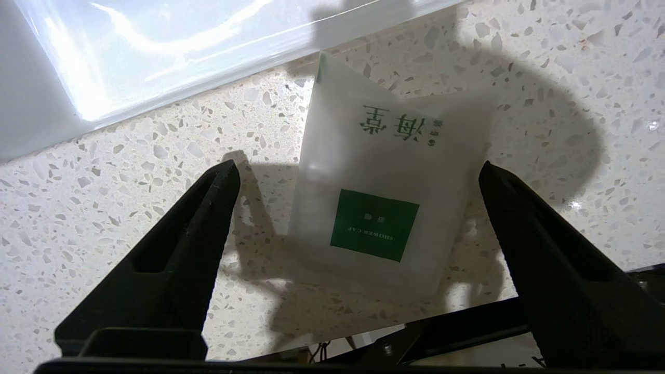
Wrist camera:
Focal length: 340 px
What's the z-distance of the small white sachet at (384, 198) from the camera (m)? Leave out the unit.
0.129
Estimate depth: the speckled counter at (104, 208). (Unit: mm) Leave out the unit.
145
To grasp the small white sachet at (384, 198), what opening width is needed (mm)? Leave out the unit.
68
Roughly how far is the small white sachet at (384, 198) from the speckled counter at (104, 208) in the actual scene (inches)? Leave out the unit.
4.7
